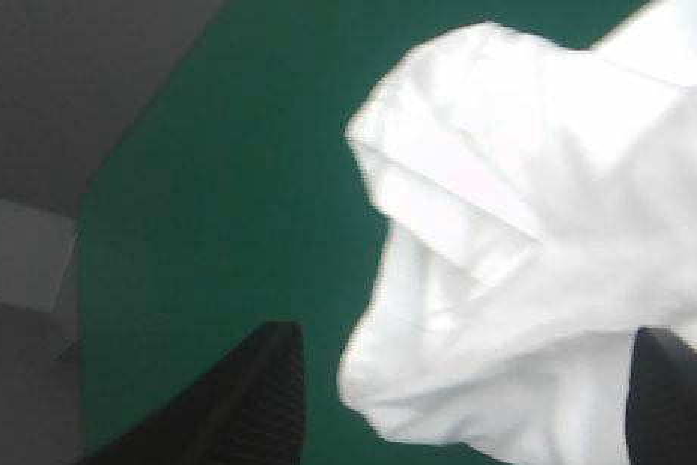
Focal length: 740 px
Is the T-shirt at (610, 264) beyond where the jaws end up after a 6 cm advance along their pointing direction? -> Yes.
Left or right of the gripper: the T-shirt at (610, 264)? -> Right.
